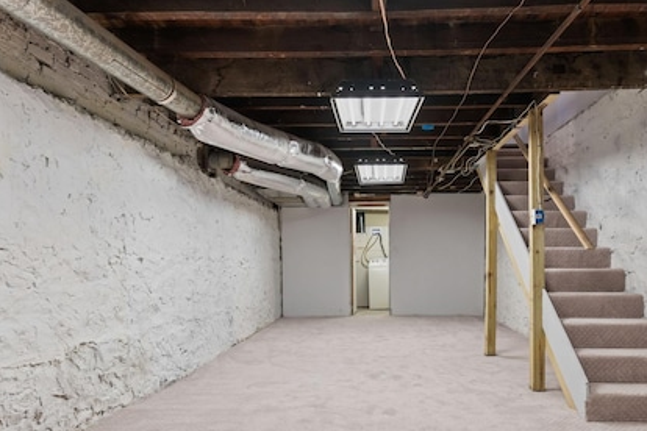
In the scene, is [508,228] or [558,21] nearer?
[558,21]

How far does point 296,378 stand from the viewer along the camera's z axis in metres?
3.29

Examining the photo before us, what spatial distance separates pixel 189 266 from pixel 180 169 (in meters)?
0.79

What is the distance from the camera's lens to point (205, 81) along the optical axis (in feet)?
8.97

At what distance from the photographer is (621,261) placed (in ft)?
10.3

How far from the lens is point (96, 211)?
2.50 meters

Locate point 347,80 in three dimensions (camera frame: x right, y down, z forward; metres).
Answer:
(0.16, -0.80, 2.66)

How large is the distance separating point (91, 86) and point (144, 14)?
688 mm

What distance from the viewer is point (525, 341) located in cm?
462

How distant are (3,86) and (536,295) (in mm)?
3129

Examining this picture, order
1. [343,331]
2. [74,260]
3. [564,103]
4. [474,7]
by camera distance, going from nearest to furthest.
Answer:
[474,7] → [74,260] → [564,103] → [343,331]

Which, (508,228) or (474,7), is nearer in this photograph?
(474,7)

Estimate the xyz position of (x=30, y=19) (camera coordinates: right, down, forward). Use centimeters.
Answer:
(-103, -69, 167)

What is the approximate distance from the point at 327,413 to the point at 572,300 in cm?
190

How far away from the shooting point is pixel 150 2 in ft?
6.73

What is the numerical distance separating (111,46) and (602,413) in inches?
120

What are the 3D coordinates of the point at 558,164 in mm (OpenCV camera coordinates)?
(2468, -521, 4433)

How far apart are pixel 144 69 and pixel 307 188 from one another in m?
3.03

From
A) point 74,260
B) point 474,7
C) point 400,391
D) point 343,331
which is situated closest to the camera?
point 474,7

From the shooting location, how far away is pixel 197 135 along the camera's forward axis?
2889 millimetres

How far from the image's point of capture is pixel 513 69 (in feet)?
8.42

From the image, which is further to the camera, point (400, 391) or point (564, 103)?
point (564, 103)

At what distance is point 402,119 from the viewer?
2.99m
